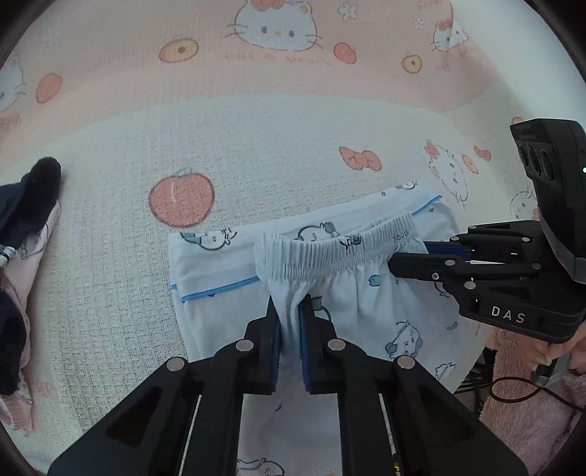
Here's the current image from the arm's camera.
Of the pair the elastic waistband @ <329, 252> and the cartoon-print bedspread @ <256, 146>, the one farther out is the cartoon-print bedspread.
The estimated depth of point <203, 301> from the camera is 116 millimetres.
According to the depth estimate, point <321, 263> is 122 millimetres from the camera.
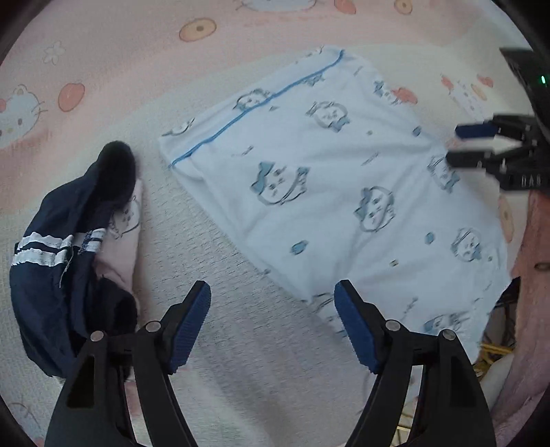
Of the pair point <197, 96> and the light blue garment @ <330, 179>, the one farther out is point <197, 96>.
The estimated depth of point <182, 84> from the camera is 238 millimetres.
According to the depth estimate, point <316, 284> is 160 millimetres from the camera.
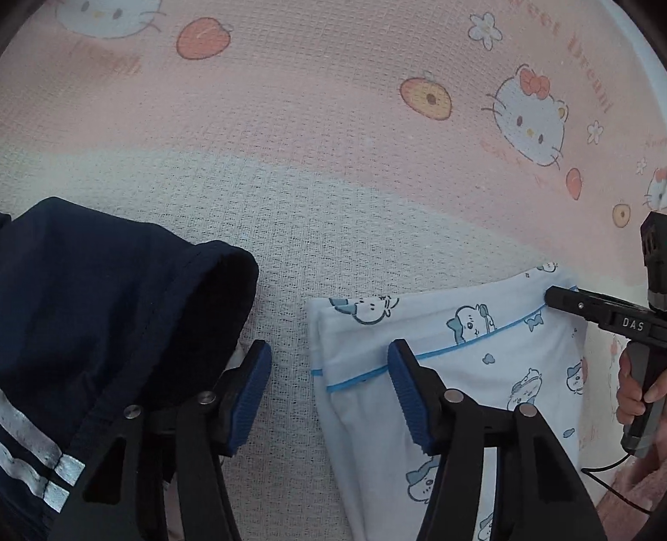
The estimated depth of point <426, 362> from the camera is 127 millimetres.
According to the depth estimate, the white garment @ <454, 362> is 130 millimetres from the camera.
